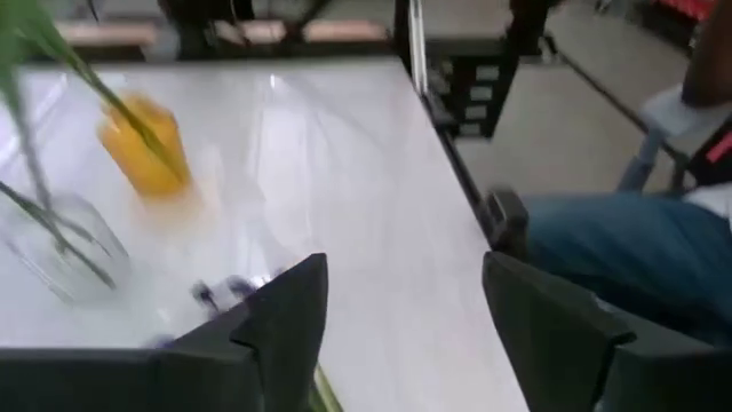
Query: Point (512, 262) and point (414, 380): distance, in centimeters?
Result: Roughly 24.3 centimeters in a straight line.
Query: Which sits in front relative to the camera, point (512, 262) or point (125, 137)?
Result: Point (512, 262) is closer.
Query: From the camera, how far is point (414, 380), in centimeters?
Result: Its depth is about 30.3 centimeters.
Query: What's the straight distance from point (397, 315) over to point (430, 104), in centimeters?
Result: Roughly 38.5 centimeters in a straight line.
